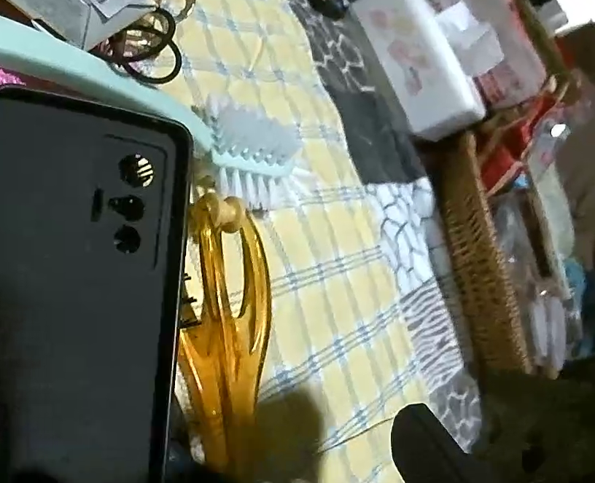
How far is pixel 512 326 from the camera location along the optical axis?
0.375m

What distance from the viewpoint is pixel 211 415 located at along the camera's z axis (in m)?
0.172

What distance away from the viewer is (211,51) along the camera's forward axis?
263 millimetres

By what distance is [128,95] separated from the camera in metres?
0.159

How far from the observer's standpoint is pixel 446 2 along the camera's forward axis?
49.0 centimetres

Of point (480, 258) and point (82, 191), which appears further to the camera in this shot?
point (480, 258)

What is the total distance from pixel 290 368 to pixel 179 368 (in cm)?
7.2

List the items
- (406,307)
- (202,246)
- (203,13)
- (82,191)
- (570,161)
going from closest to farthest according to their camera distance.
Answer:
(82,191), (202,246), (203,13), (406,307), (570,161)

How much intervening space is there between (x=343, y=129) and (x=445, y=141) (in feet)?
0.615

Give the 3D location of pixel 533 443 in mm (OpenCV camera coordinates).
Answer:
(83, 64, 126)

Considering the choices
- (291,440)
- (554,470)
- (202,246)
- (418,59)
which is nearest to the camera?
(554,470)

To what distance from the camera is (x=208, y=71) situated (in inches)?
9.97

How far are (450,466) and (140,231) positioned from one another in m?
0.119

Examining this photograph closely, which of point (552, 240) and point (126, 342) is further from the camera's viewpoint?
point (552, 240)

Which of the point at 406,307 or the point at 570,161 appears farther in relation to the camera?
the point at 570,161

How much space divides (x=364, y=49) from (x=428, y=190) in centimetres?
16.3

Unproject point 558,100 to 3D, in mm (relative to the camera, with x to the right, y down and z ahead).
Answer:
(287, -152, 409)

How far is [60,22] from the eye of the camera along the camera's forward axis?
133 millimetres

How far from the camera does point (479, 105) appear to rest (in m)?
0.448

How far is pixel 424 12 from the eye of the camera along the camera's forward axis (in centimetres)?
42.4

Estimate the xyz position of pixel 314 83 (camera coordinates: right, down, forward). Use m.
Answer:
(0.017, -0.127, 0.349)

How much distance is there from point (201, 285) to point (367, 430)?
154 mm

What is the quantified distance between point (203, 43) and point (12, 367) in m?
0.223
